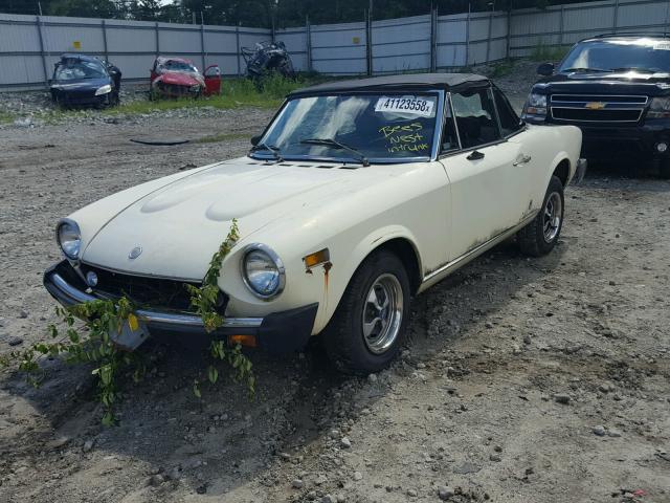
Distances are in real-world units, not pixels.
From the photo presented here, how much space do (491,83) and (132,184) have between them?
5343mm

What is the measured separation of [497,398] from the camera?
356 cm

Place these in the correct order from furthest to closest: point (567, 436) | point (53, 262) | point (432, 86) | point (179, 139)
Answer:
point (179, 139)
point (53, 262)
point (432, 86)
point (567, 436)

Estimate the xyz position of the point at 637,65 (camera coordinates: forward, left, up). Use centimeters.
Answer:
(923, -419, 258)

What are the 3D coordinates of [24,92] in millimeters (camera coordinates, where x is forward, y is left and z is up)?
(23141, 10811, 5524)

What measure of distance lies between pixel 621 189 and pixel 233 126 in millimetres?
9913

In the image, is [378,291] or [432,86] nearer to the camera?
[378,291]

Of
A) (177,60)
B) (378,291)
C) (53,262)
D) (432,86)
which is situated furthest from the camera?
(177,60)

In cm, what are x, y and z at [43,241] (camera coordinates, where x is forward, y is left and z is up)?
(650, 285, 10)

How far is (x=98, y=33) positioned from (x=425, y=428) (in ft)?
89.6

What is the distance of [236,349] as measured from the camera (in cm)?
317

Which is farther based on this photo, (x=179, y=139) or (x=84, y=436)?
(x=179, y=139)

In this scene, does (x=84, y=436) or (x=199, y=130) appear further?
(x=199, y=130)

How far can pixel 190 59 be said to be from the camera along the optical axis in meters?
30.7

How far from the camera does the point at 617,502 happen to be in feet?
8.90

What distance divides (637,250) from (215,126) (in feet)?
39.0

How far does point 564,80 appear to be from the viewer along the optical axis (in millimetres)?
9164

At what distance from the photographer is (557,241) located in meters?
6.32

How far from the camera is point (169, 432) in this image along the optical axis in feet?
10.9

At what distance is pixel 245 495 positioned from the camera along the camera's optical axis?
2.85 metres

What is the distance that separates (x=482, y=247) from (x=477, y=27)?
26831 millimetres

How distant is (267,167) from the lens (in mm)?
4520

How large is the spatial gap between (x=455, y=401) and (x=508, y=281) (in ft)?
6.63
